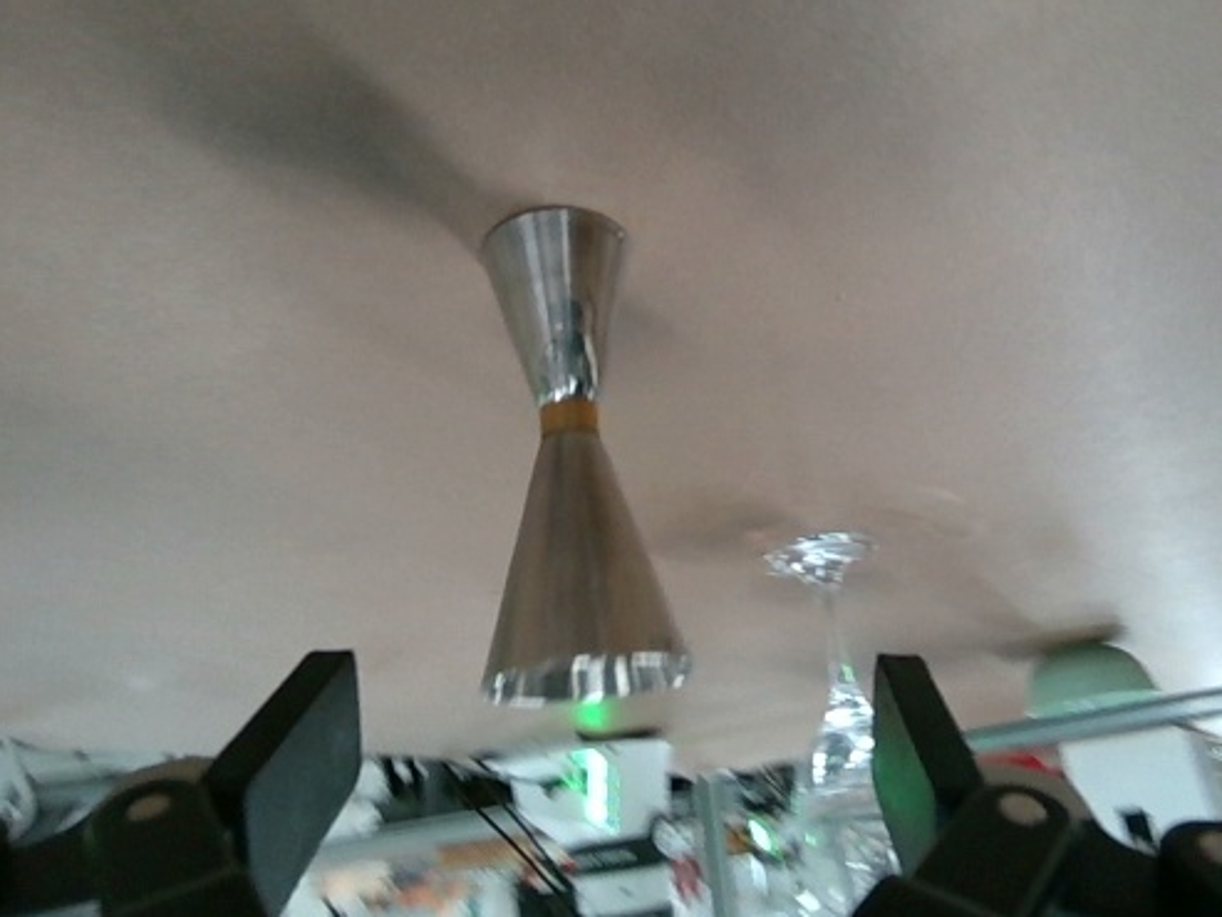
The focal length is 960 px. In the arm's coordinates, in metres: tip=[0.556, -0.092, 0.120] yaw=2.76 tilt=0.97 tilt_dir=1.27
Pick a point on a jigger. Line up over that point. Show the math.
Jigger: at (573, 469)
Where the gripper would land: (556, 148)
Offset right in the picture ≈ -0.004 m
Offset up in the picture ≈ -0.035 m
Picture right, in the arm's axes = (cos(yaw), sin(yaw)) = (cos(2.76), sin(2.76)) = (-0.928, 0.372)
Picture up, in the arm's axes = (-sin(yaw), cos(yaw)) = (-0.372, -0.928)
Move = offset right × picture right + offset up × picture up = -0.004 × (-0.928, 0.372) + (-0.035) × (-0.372, -0.928) = (0.017, 0.031) m
Goal = tip + move = (0.556, -0.092) + (0.017, 0.031) = (0.573, -0.061) m
Distance to move = √(0.017² + 0.031²) = 0.035 m
Lined up before the move (within 0.02 m)? 0.035 ≥ 0.02, so no
